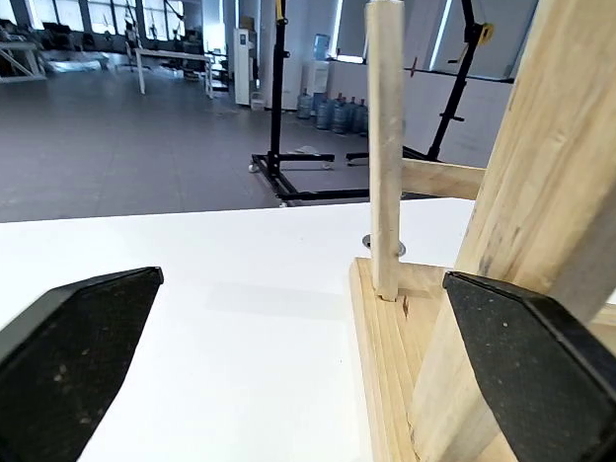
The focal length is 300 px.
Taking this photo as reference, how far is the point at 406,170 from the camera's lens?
0.232 meters

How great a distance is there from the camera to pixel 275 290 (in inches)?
11.82

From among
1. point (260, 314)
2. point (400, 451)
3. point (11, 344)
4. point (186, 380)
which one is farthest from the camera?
point (260, 314)

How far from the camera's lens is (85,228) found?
1.175ft

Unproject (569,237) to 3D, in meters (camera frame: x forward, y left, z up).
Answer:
(0.082, -0.072, -0.002)

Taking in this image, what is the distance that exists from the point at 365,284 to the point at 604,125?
0.715 ft

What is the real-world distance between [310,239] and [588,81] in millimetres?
325

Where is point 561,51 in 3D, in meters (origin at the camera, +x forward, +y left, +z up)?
(0.088, -0.072, 0.051)

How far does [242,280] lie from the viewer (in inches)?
12.10

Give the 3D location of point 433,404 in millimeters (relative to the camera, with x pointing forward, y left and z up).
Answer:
(143, -62, -86)

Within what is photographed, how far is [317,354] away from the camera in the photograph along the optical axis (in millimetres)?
236

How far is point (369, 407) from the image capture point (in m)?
0.194

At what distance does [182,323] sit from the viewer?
251 millimetres

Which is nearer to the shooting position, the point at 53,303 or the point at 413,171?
the point at 53,303

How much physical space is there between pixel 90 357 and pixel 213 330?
0.193 meters

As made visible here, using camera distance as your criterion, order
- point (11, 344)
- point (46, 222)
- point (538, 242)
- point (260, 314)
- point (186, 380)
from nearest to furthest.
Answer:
point (11, 344)
point (538, 242)
point (186, 380)
point (260, 314)
point (46, 222)

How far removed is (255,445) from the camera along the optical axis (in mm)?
174

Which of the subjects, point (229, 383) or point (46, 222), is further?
point (46, 222)

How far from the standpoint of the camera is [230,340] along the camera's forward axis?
241mm

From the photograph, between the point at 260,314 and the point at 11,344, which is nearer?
the point at 11,344

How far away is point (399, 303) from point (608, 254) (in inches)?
7.44

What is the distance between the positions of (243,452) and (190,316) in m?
0.124

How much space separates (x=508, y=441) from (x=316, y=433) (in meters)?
0.149
